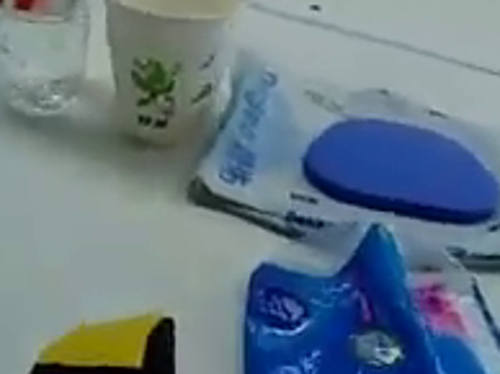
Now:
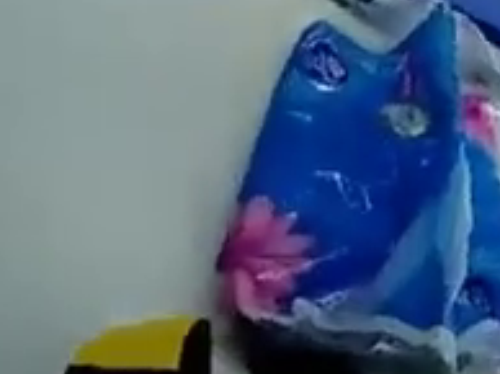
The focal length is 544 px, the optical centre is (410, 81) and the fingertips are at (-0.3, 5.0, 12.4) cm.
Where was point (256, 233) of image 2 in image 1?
out of view
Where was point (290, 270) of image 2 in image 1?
out of view
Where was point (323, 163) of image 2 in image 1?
out of view
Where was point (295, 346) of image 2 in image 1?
out of view
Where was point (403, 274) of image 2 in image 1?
out of view
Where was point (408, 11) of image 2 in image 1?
[345, 234]
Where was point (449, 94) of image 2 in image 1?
[410, 314]
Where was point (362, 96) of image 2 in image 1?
[327, 331]
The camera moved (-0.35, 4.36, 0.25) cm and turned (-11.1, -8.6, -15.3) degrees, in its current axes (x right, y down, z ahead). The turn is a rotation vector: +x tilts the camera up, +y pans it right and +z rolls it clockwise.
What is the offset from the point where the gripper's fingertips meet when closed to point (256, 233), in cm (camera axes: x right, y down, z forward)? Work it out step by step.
Match in image 1: out of view, so can't triangulate
Estimated depth ~ 14.6 cm
Right of the camera ~ -4.4 cm
Down from the camera ~ 4.3 cm
Offset = (right, down, depth) - fingertips = (-4.4, 4.3, 14.6) - (-0.3, 5.0, 12.4) = (-4.1, -0.7, 2.2) cm
Is that point where the fingertips would close? no
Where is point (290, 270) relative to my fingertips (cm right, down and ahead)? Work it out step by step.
Match in image 1: out of view, so can't triangulate
Estimated depth ~ 14.0 cm
Right of the camera ~ -3.3 cm
Down from the camera ~ 5.2 cm
Offset = (right, down, depth) - fingertips = (-3.3, 5.2, 14.0) - (-0.3, 5.0, 12.4) = (-3.0, 0.2, 1.6) cm
Is that point where the fingertips would close? no
